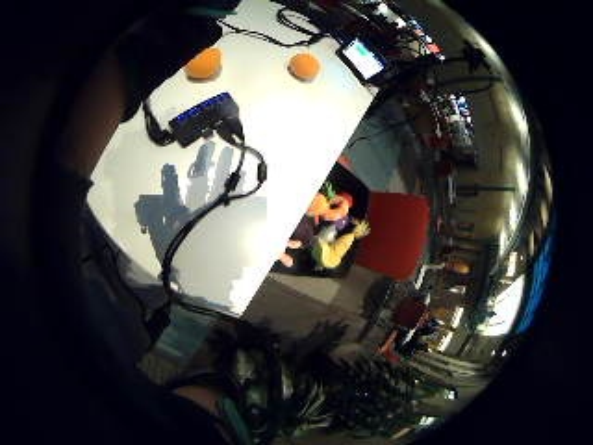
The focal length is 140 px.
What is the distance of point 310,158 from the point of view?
0.730 ft

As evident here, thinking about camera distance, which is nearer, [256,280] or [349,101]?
[256,280]

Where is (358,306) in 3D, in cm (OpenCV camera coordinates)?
(81.0, 130.2, 165.1)

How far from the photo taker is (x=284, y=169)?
8.08 inches

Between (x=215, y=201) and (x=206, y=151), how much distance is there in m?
0.069

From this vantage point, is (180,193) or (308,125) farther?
(308,125)

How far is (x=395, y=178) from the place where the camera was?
175.5 centimetres

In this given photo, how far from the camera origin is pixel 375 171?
1467 mm

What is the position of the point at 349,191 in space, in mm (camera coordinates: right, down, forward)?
(221, -103, 617)

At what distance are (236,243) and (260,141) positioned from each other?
15.0cm

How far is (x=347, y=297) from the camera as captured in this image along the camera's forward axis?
1.514 meters

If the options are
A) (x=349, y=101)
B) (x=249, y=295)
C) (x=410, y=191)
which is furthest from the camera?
(x=410, y=191)

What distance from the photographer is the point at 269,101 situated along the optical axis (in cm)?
18.4

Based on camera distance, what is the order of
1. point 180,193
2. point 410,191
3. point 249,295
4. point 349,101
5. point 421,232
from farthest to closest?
point 410,191 > point 421,232 > point 349,101 > point 249,295 > point 180,193

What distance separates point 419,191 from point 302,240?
2979 mm

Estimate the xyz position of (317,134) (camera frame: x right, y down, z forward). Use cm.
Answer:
(3.0, -14.2, 22.7)

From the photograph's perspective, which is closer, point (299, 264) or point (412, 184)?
point (299, 264)

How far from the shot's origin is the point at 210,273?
6.54 inches

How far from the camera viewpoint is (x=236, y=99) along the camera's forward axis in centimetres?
16.0

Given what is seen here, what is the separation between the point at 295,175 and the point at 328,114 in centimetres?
15.4

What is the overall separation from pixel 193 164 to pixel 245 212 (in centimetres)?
9.7

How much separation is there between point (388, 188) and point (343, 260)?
1638mm

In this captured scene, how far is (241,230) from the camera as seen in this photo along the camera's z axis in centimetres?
18.4
